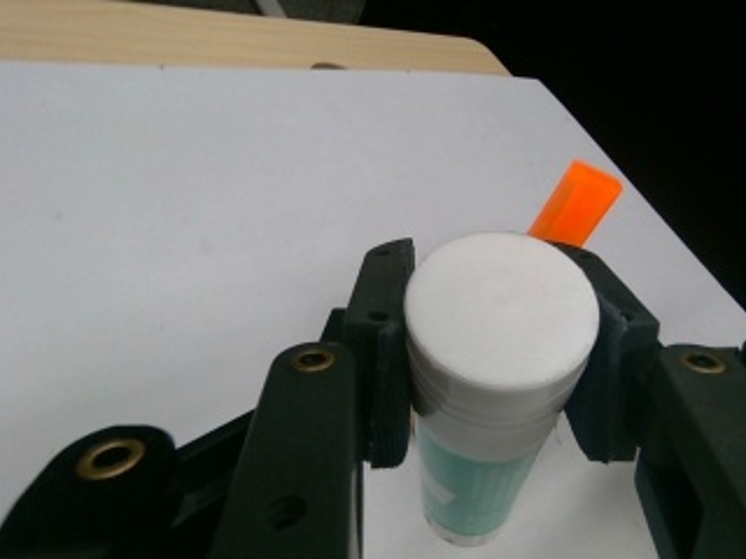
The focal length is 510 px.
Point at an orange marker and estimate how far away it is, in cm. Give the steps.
Pixel: (586, 194)
Edge pixels: (552, 192), (597, 222)
Apparent span = √((597 - 552)² + (222 - 192)²) = 54 px
Real span ≈ 2.3 cm
Distance = focal length · real span / apparent span = 510 · 2.3 / 54 = 21.7 cm
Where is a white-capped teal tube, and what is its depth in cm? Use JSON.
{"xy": [500, 294], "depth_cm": 8.8}
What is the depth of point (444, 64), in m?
0.53
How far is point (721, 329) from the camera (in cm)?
43.3
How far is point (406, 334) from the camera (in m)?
0.09
